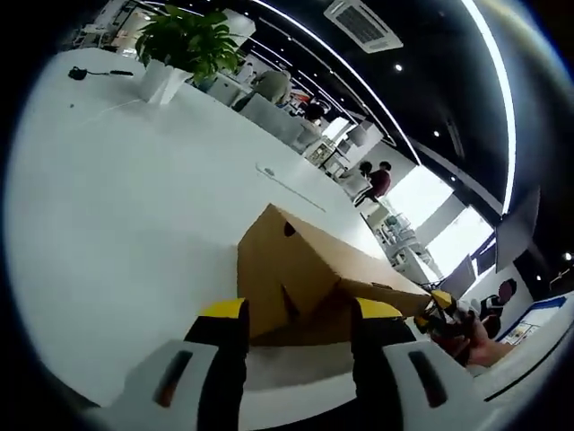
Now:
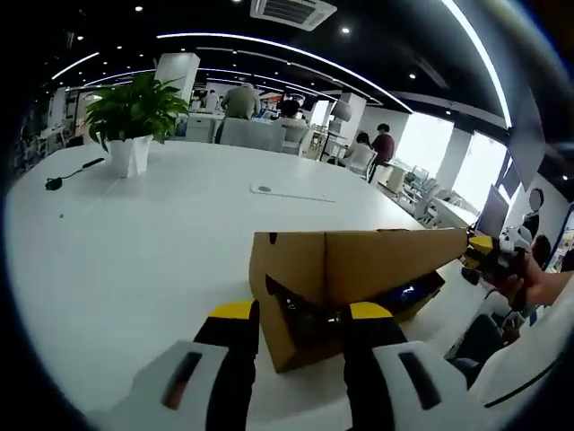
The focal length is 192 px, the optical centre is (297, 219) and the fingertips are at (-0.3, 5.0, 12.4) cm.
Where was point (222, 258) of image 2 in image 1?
[217, 217]
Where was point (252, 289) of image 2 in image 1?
[239, 257]
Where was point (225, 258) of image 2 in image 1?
[220, 218]
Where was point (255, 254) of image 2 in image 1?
[257, 226]
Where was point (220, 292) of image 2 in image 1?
[208, 251]
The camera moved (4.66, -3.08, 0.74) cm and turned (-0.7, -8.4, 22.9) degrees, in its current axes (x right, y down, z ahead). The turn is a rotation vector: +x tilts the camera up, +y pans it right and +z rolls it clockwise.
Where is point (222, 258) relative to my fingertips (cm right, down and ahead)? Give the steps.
Match in image 1: (217, 217)
Lens distortion: small
With the camera's turn undone = (217, 217) rotated by (0.7, 8.4, -22.9) degrees = (252, 239)
Shift in x = 252 - 222 = 30 px
Pixels from centre = 252 - 297 = -45 px
Depth = (focal length * move right - pixels from centre * move ahead) / shift = (192 * 4.66 - (-45) * 0.74) / 30 = (894.72 - (-33.3)) / 30 = 928.02 / 30 = 30.9 cm
Right of the camera ~ -13.0 cm
Down from the camera ~ 6.6 cm
Offset = (right, down, depth) - fingertips = (-13.0, 6.6, 30.9) - (-0.3, 5.0, 12.4) = (-12.7, 1.6, 18.5) cm
If I closed now, would that point be between the fingertips? no
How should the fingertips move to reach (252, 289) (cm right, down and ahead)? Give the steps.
Match in image 1: (239, 257)
Lens distortion: small
With the camera's turn undone = (239, 257) rotated by (0.7, 8.4, -22.9) degrees = (286, 267)
Shift in x = 286 - 252 = 34 px
Pixels from centre = 286 - 297 = -11 px
Depth = (focal length * move right - pixels from centre * move ahead) / shift = (192 * 4.66 - (-11) * 0.74) / 34 = (894.72 - (-8.14)) / 34 = 902.86 / 34 = 26.6 cm
Right of the camera ~ -6.7 cm
Down from the camera ~ 10.3 cm
Offset = (right, down, depth) - fingertips = (-6.7, 10.3, 26.6) - (-0.3, 5.0, 12.4) = (-6.4, 5.3, 14.2) cm
If I closed now, would that point be between the fingertips? no
